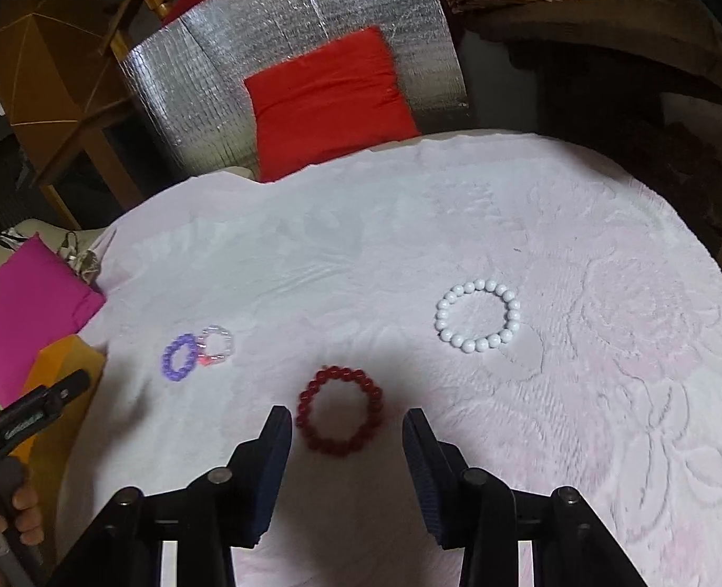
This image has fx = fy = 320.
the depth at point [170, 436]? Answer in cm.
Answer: 22 centimeters
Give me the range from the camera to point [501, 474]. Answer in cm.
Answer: 14 centimeters
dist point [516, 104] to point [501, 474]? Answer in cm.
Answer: 103 centimeters
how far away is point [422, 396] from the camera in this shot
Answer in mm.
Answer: 193 millimeters
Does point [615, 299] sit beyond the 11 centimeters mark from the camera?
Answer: yes
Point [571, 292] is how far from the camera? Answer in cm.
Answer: 21 centimeters
